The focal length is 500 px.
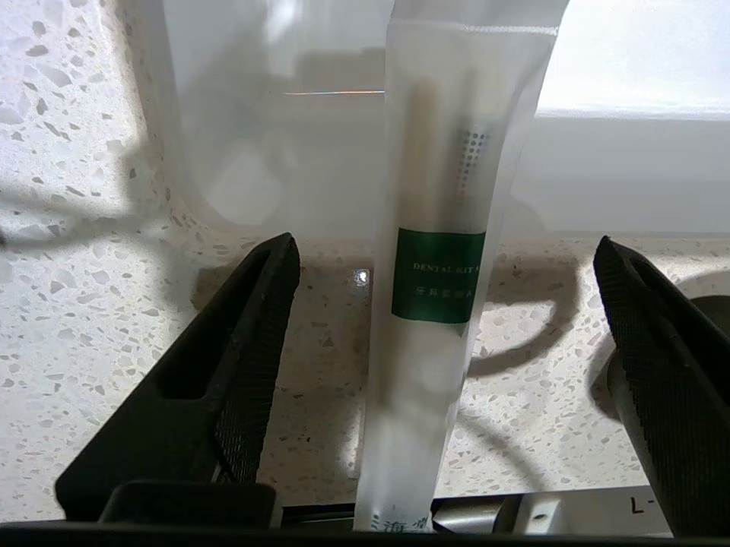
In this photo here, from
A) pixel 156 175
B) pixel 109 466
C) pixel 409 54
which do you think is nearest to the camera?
pixel 109 466

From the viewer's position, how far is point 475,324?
0.152 metres

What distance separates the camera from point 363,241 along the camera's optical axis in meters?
0.151

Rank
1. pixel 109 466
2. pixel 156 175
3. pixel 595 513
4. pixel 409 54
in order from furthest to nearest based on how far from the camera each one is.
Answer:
pixel 595 513
pixel 156 175
pixel 409 54
pixel 109 466

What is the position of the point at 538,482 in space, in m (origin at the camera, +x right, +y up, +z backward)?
(0.079, -0.095, -0.217)

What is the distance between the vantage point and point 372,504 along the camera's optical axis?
7.66 inches

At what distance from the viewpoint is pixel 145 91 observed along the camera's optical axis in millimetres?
121

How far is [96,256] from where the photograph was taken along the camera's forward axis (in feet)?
0.471

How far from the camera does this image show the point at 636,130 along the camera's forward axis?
0.219 meters

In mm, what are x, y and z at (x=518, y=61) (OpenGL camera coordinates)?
(36, 49, -112)

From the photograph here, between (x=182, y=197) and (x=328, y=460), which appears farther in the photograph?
(x=328, y=460)

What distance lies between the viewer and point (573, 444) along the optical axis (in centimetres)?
20.2

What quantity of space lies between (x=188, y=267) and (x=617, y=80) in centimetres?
20.2

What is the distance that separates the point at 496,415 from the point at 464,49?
13.6 centimetres

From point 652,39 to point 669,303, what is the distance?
0.168m

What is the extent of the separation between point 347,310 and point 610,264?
7.8 cm

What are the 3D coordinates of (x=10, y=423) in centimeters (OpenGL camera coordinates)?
(-12.2, -5.2, -18.0)

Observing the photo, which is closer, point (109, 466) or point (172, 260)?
point (109, 466)

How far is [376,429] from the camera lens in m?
0.182

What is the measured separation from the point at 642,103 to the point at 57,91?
0.230 m

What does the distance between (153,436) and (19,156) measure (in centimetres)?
9.0

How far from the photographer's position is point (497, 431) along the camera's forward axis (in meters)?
0.195
